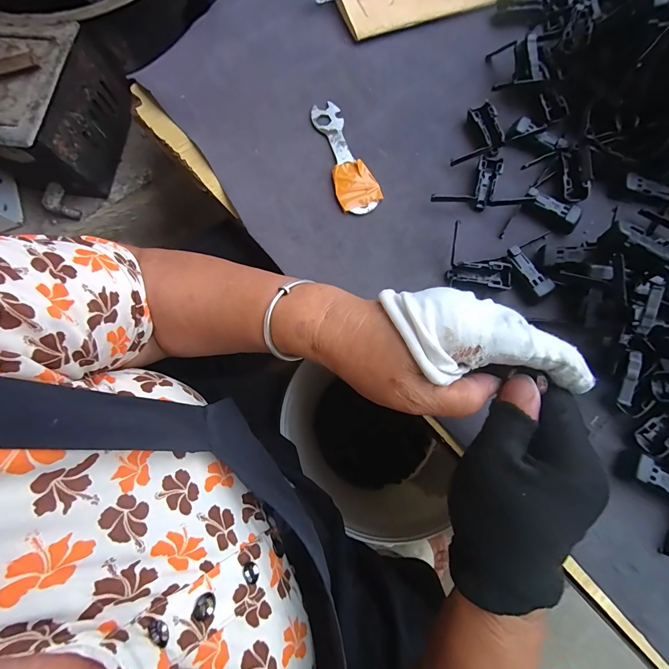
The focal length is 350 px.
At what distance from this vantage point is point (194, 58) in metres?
0.35

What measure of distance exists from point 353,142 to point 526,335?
0.25 metres

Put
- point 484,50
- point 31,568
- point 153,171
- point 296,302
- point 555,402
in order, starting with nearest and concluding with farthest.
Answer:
point 31,568, point 555,402, point 296,302, point 484,50, point 153,171

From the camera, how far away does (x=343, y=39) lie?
360 millimetres

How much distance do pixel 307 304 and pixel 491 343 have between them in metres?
0.11

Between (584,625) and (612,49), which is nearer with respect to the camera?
(612,49)

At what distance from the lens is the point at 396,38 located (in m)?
0.36

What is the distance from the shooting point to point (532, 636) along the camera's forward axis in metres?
0.18

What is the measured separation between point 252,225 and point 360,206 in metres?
0.10

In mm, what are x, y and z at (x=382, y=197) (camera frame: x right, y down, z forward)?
(43, -122, 311)

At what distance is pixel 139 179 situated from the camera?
1.439 feet

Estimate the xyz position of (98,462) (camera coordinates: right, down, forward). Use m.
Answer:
(-0.122, 0.066, 0.180)

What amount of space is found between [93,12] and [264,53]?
0.18 metres

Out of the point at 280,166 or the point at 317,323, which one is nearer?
the point at 317,323

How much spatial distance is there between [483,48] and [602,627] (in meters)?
0.96

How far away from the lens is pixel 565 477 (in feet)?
0.54

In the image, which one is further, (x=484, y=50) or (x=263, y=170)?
(x=484, y=50)

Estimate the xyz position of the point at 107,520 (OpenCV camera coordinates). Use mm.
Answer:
(-111, 91, 170)

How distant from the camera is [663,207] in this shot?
30.0 centimetres

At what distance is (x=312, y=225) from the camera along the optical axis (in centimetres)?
30.6

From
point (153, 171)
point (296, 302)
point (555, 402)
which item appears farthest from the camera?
point (153, 171)

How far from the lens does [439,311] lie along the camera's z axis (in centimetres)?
18.1

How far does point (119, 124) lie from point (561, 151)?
0.50 metres
